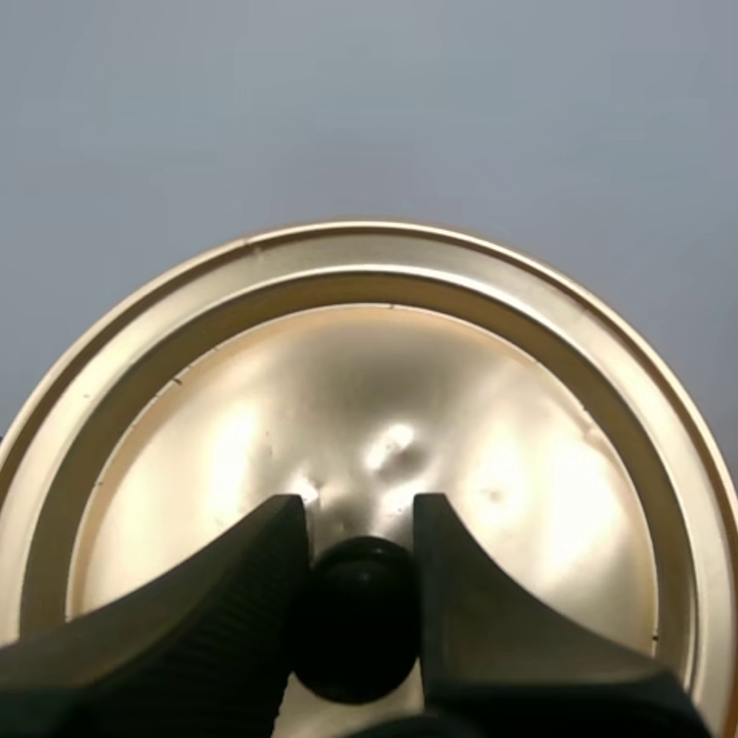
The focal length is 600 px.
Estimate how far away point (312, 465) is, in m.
0.142
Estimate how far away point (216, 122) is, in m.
0.260
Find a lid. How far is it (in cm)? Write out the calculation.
Location: (354, 368)
Edge pixels: (12, 425), (733, 496)
Apparent span = √((733 - 12)² + (496 - 425)²) = 724 px
Physical span ≈ 16.0 cm
Distance = focal length × physical span / apparent span = 600 × 16.0 / 724 = 13.3 cm
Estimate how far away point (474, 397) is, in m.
0.145
